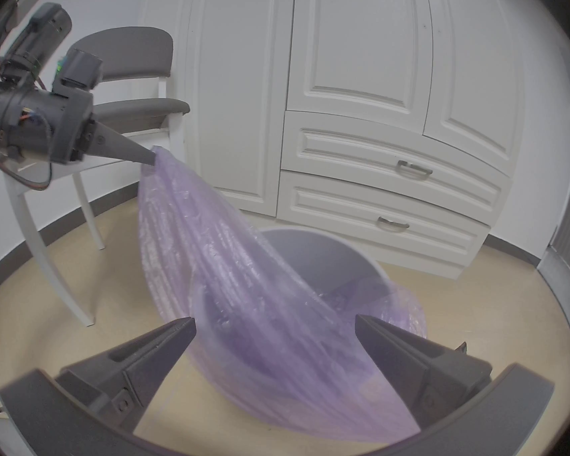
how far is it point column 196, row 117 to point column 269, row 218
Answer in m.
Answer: approx 0.480 meters
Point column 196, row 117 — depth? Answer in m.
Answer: That's 0.532 meters.
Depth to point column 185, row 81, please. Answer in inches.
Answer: Roughly 18.4 inches.
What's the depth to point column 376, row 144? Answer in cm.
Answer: Estimated at 43.0 centimeters.
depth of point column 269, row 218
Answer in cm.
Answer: Its depth is about 66.2 centimeters.
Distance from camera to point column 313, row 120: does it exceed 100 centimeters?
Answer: No.
